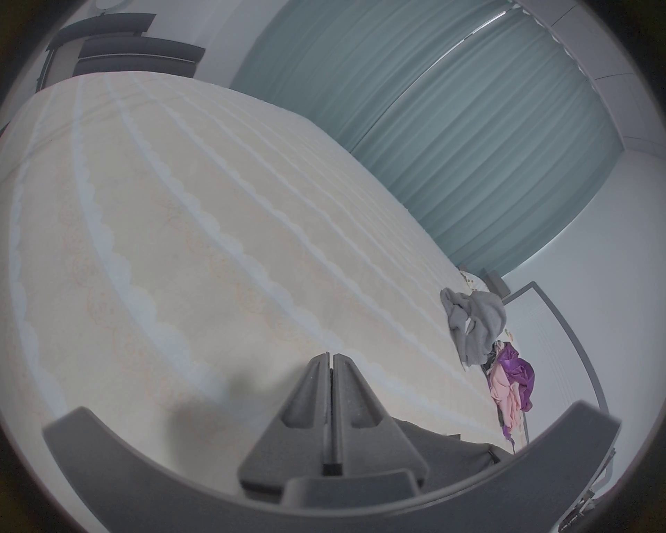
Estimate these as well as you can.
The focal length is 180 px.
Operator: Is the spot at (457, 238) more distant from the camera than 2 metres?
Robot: No.
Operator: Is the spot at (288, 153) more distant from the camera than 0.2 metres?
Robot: Yes.
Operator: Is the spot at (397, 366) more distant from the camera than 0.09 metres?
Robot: Yes.
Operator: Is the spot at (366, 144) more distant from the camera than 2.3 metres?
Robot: No.
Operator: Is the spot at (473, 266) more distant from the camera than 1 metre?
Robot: Yes.
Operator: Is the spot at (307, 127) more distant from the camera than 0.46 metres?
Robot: Yes.
